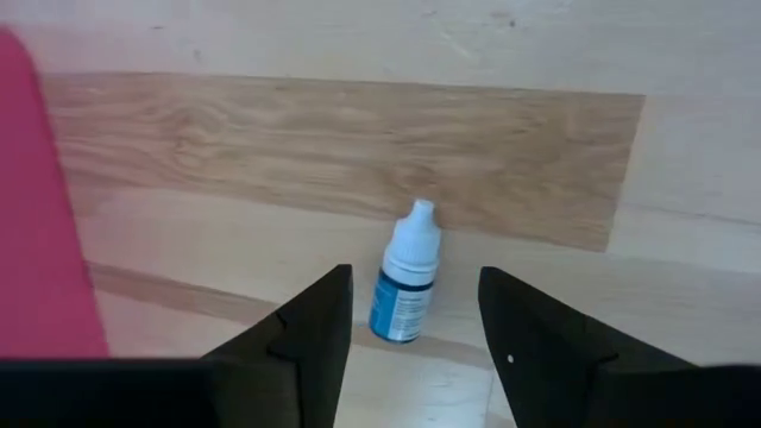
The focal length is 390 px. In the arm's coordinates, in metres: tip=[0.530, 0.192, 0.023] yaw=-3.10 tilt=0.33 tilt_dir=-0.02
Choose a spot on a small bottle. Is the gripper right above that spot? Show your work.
Small bottle: at (410, 256)
Spot straight below the gripper: (430, 260)
Error right in the picture ≈ -0.006 m
Error up in the picture ≈ 0.001 m
Picture right, in the arm's axes = (cos(yaw), sin(yaw)) = (cos(-3.10), sin(-3.10)) = (-0.999, -0.042)
Picture up, in the arm's axes = (-sin(yaw), cos(yaw)) = (0.042, -0.999)
Move = error right × picture right + error up × picture up = -0.006 × (-0.999, -0.042) + 0.001 × (0.042, -0.999) = (0.006, -0.001) m
New position = tip + move = (0.530, 0.192) + (0.006, -0.001) = (0.536, 0.191) m
Distance to move = √(0.006² + (-0.001)²) = 0.006 m
Lined up (within 0.02 m)? 0.006 < 0.02, so yes
